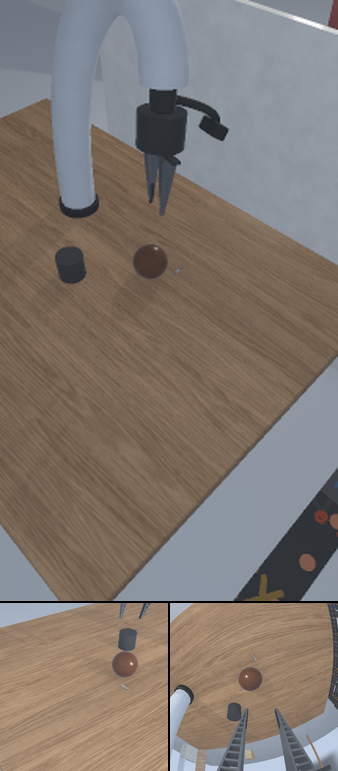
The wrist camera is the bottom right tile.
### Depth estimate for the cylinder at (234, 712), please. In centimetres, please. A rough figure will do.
31 cm

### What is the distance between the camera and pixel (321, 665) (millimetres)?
306 mm

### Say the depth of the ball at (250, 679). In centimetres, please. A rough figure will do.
23 cm

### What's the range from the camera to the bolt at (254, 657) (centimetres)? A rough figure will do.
26 cm

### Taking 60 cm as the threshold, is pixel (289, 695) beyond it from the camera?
no

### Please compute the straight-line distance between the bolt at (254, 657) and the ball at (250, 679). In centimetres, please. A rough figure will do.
7 cm

